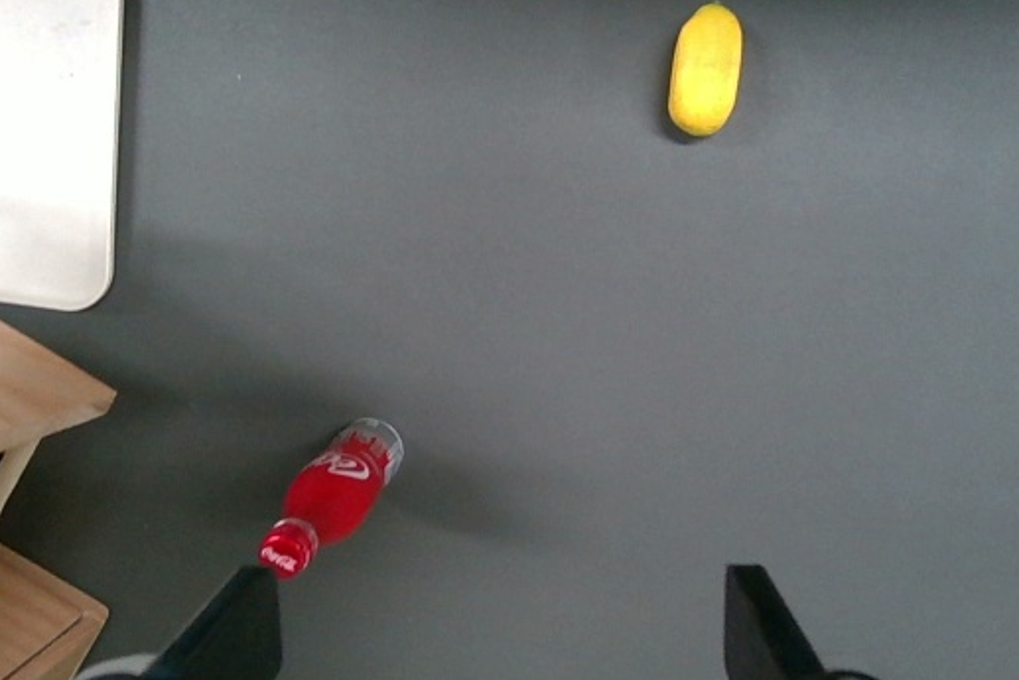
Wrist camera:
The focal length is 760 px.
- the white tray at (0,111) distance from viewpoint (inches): 22.4
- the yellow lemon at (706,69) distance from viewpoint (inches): 20.1
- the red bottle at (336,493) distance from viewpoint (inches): 18.8
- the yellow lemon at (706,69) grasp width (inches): 2.0
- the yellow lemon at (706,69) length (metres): 0.090
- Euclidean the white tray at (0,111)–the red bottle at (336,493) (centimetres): 39.8
